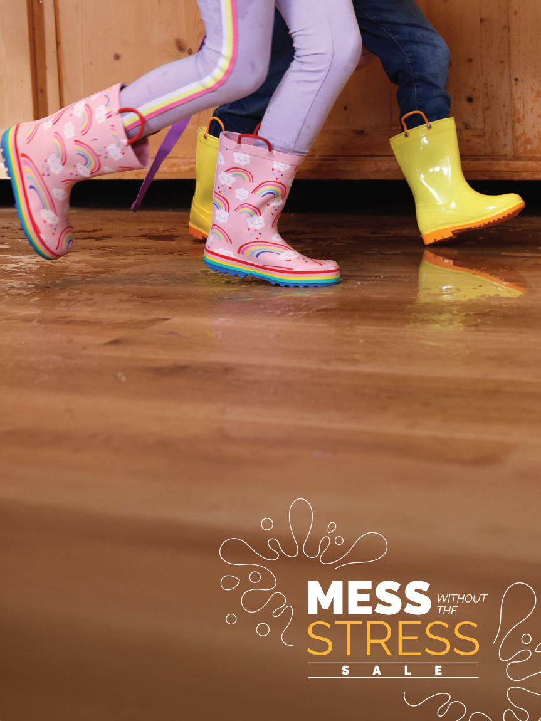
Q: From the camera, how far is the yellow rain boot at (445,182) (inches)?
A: 60.6 in
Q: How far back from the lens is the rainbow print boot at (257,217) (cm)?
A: 131.1 cm
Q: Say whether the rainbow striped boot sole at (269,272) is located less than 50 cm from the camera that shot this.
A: No
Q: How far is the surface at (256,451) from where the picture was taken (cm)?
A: 82.4 cm
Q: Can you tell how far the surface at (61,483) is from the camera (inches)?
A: 32.0 in
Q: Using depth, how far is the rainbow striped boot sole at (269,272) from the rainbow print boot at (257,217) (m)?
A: 0.076 m
